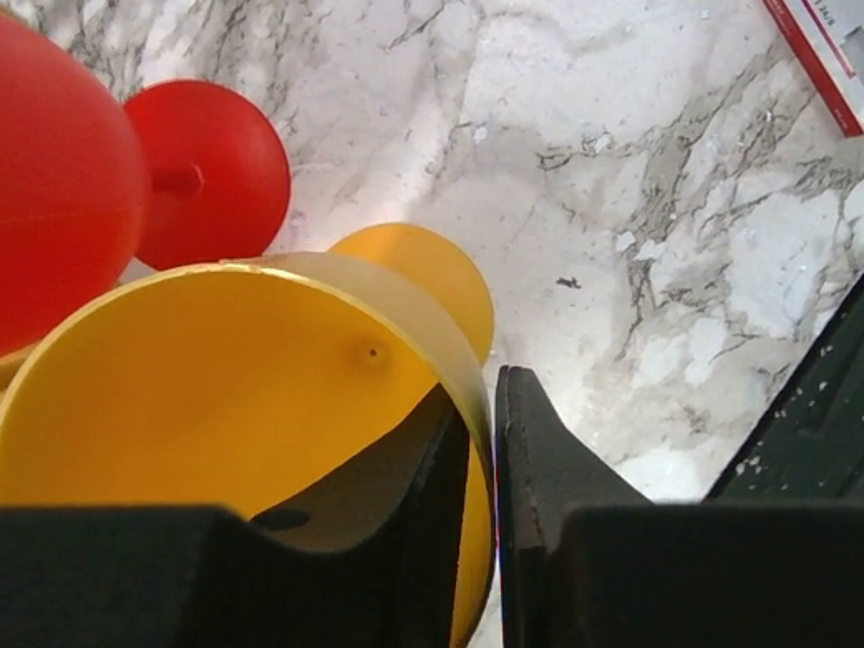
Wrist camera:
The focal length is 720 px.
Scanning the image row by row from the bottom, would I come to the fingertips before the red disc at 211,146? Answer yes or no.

Yes.

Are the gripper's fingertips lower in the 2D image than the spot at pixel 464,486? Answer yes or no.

No.

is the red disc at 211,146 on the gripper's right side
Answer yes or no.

No.

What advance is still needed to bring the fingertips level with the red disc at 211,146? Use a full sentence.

The red disc at 211,146 lies ahead of the gripper tips, along the gripper axis, by 13.3cm.

